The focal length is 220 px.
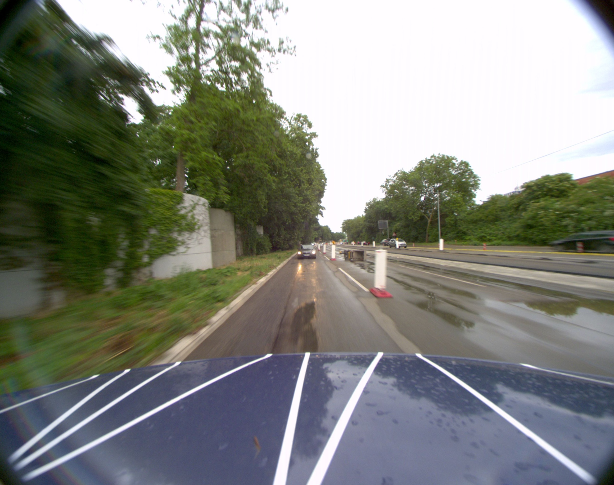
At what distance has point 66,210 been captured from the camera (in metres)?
4.11

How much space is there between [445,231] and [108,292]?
47.3 meters

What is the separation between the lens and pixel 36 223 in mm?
4765

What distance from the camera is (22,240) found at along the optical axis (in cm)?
466

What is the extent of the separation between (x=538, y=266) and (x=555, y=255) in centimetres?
667

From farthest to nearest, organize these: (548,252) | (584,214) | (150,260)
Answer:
(584,214)
(548,252)
(150,260)

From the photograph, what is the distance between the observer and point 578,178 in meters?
26.5

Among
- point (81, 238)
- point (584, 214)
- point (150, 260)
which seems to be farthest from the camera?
point (584, 214)

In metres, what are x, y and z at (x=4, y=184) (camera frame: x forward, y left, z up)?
(3.32, 4.69, 0.93)

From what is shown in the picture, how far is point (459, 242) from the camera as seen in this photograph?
35.8 meters

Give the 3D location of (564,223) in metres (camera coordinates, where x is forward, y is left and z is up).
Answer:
(19.97, -23.74, 1.95)

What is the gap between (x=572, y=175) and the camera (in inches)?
964

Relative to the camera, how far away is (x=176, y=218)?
10207mm

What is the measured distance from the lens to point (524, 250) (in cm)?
1893

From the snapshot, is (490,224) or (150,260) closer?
(150,260)

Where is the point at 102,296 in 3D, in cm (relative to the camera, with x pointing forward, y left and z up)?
(734, 698, -175)

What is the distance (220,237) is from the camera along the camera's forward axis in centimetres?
1524

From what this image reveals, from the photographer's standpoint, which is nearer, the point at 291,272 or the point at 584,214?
the point at 291,272

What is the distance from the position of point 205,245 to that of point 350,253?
10882mm

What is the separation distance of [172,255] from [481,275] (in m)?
13.7

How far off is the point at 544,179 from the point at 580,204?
20.8 ft

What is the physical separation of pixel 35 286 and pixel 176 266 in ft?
17.8

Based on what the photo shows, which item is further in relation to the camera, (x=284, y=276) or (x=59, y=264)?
(x=284, y=276)
